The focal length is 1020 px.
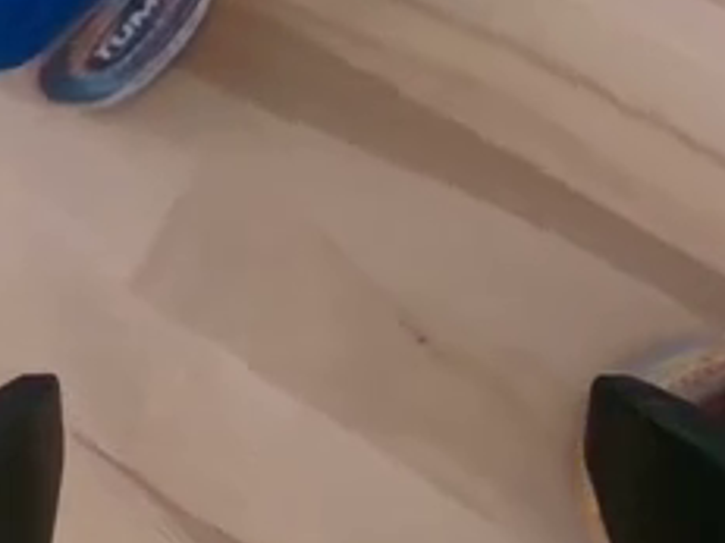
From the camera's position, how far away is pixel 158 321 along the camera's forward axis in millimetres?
307

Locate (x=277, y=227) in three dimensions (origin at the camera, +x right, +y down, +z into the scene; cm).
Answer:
(-2.6, -1.3, 30.4)

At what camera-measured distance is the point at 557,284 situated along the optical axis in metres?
0.296

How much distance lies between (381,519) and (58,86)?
0.501 ft

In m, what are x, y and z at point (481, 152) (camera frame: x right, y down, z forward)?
(0.033, -0.035, 0.299)

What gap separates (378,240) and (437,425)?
0.056 m

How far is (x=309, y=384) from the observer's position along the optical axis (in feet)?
0.992

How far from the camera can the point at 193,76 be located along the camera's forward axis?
12.13 inches

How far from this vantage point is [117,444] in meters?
0.308

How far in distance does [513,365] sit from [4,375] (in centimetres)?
15.6

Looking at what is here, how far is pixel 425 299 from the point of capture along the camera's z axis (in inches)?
11.79

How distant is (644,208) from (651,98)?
31 mm

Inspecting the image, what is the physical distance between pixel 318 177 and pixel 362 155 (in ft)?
0.048

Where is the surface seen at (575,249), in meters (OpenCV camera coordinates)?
(0.059, -0.006, 0.296)

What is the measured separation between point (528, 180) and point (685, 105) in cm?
4.7

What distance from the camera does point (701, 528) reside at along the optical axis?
0.090 meters

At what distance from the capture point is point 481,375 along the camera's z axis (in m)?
0.297

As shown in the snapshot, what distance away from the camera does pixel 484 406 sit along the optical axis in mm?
297
